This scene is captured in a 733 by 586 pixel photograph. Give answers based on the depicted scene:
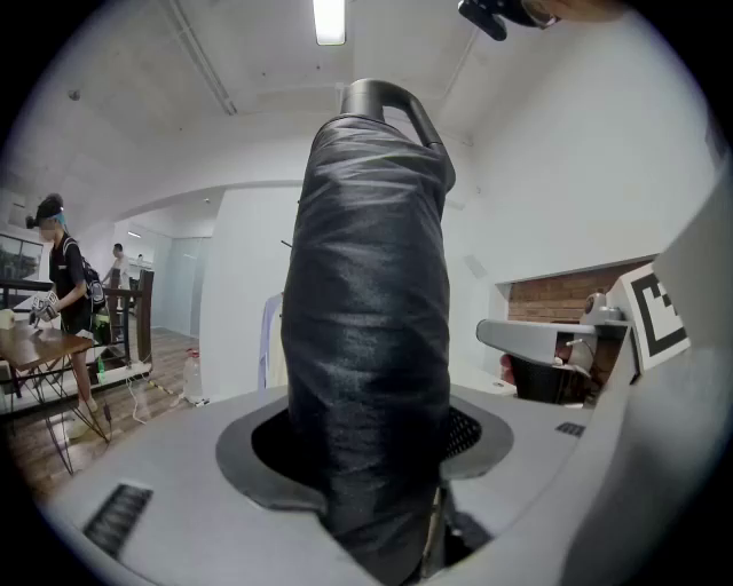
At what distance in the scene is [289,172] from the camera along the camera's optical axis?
1.332 m

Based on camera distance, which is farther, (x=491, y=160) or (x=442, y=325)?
(x=491, y=160)

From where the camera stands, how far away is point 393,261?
6.1 centimetres

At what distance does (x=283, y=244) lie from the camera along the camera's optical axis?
1329mm

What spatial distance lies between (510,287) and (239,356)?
2309 millimetres

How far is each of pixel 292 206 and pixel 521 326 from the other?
1.663 metres

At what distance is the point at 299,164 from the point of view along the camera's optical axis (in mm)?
1352

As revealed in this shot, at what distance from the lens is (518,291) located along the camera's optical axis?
42.50 inches

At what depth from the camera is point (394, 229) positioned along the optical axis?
0.205 feet

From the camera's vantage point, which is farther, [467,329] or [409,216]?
[467,329]

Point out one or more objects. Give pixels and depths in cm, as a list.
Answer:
- umbrella [367,322]: 5.8 cm

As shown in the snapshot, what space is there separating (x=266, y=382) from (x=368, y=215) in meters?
1.234

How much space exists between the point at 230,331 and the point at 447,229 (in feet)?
6.881

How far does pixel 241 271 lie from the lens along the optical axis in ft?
4.233

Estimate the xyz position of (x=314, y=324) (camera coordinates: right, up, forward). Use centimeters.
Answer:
(-1.9, -1.1, 6.1)

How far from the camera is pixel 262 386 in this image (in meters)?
0.911

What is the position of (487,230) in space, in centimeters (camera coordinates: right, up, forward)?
(109.1, 56.7, 133.0)
